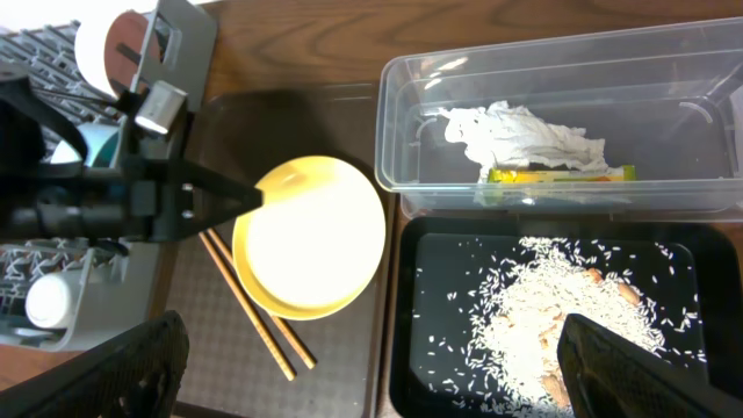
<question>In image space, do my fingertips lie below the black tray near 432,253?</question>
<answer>Yes.</answer>
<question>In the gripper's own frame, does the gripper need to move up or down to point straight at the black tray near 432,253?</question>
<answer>The gripper should go down.</answer>
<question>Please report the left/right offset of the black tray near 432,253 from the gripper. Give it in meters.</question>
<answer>I'd say 0.066 m to the right.</answer>
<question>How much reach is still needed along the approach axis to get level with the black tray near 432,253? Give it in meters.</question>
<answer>About 0.268 m.</answer>
